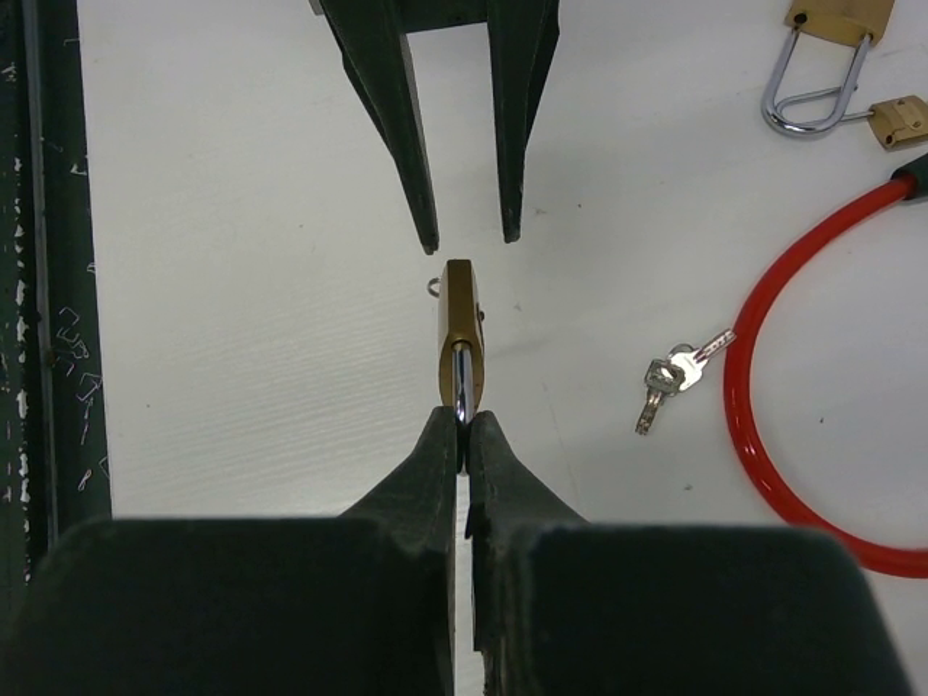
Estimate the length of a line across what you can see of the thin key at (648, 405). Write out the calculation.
Physical size ≈ 3.9 cm
Endpoints: (635, 428), (672, 364)
Apparent size = √((672 − 635)² + (428 − 364)²) = 74 px
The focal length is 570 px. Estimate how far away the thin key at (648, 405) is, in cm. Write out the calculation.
Depth = focal length × physical size / apparent size = 570 × 3.9 / 74 = 30.0 cm
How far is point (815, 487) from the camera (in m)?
0.281
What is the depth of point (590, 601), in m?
0.032
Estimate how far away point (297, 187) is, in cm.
34.7
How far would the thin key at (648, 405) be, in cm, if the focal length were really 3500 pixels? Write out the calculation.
Depth = focal length × physical size / apparent size = 3500 × 3.9 / 74 = 184.5 cm
